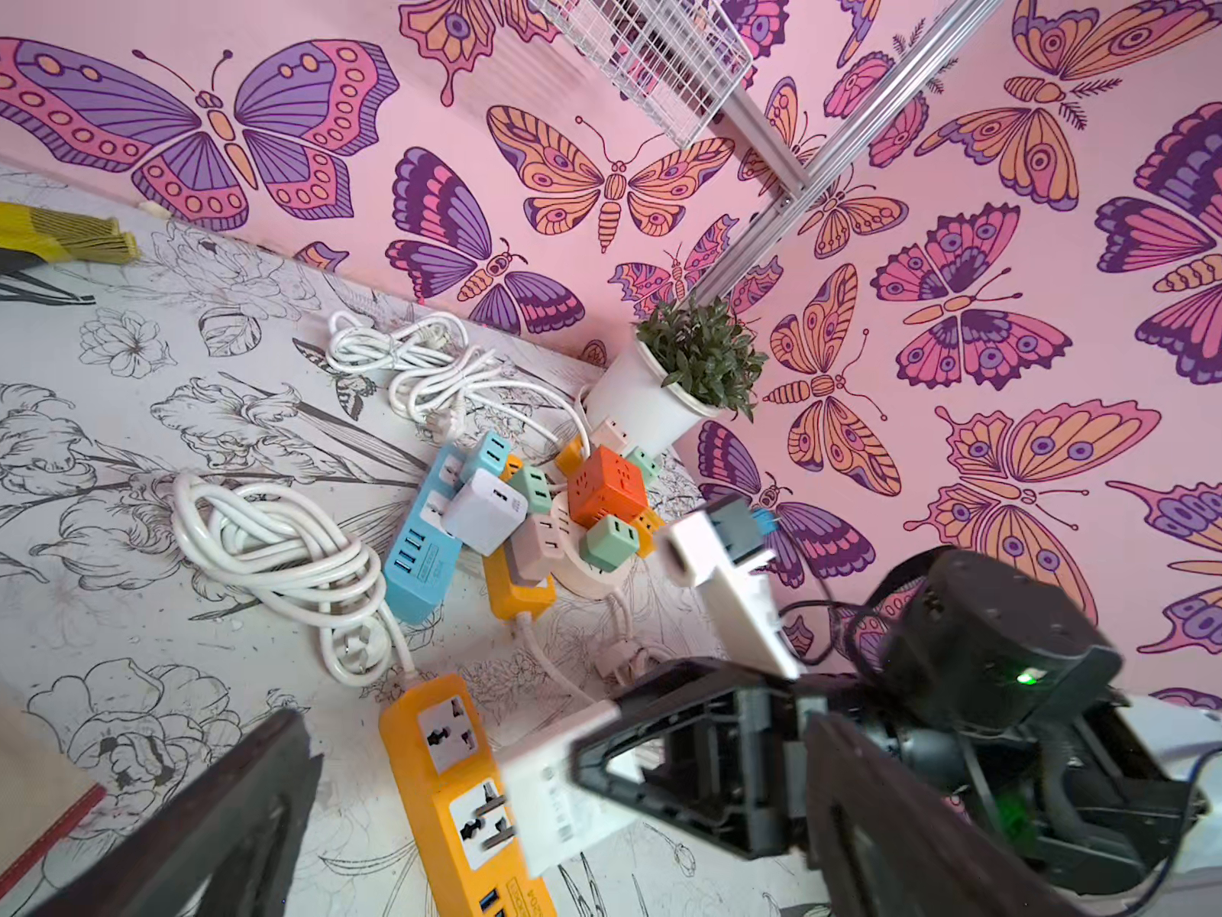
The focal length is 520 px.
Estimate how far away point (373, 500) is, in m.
0.421
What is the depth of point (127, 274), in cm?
40.3
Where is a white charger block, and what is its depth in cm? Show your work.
Pixel: (486, 510)
Edge pixels: (463, 542), (507, 484)
Span in pixels = sqrt((507 - 463)**2 + (542 - 484)**2) = 73 px
True span ~ 5.8 cm
Depth = focal length * true span / span in pixels = 520 * 5.8 / 73 = 41.3 cm
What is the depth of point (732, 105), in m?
0.639
